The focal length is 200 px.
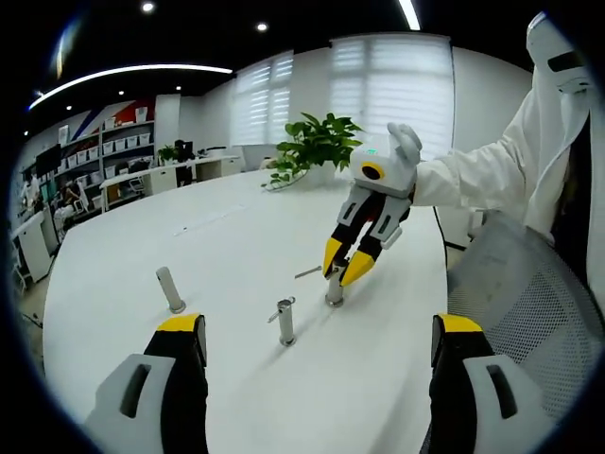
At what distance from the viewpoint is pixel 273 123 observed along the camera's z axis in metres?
2.901

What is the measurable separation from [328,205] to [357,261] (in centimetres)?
45.5

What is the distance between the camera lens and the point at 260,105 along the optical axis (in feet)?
9.617

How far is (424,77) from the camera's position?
1.563 metres

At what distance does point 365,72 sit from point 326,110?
2.536 ft

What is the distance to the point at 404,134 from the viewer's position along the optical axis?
18.2cm

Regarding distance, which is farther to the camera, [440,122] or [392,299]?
[440,122]

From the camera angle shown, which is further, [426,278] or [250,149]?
[250,149]

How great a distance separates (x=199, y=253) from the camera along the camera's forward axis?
0.349 m

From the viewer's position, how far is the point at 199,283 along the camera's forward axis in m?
0.273

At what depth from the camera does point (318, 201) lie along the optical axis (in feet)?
2.309

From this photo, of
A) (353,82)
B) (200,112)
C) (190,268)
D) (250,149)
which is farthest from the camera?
(200,112)

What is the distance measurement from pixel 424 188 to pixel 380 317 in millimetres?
188

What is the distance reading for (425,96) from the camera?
1665 mm

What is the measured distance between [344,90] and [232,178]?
6.758 feet

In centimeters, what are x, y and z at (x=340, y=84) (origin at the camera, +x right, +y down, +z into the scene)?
(34.1, -195.2, 213.5)

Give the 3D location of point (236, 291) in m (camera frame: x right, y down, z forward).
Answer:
(-0.116, 0.090, 0.270)
